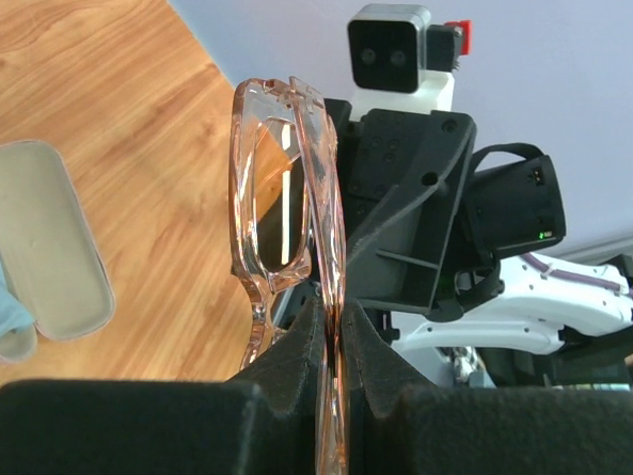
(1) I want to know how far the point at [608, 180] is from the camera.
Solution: Approximately 659 millimetres.
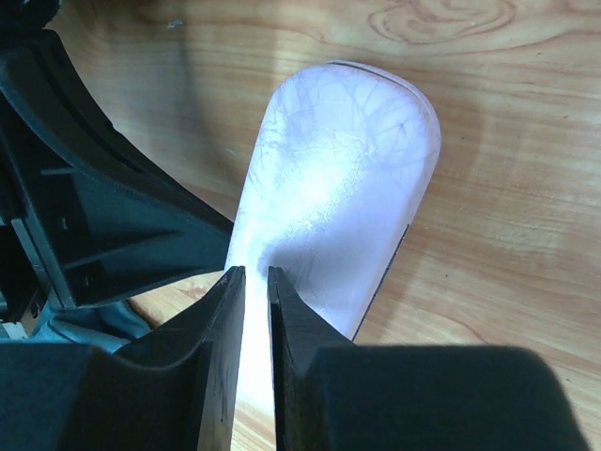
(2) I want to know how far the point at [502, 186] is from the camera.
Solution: Approximately 144 millimetres.
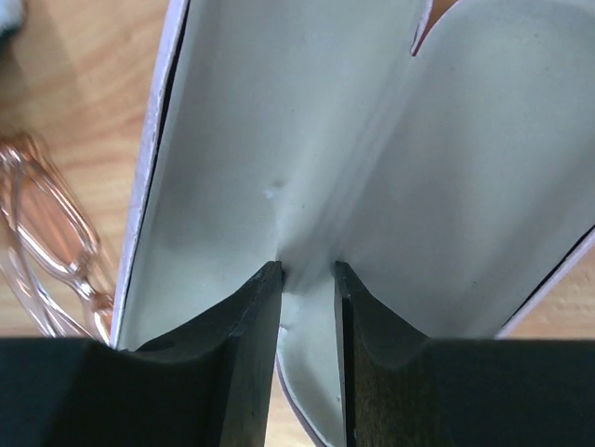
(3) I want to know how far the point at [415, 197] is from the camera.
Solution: Approximately 128 millimetres.
